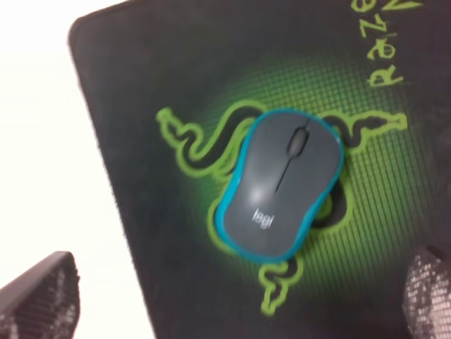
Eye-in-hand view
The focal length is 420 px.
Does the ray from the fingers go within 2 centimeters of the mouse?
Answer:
no
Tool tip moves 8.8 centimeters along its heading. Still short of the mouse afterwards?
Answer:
yes
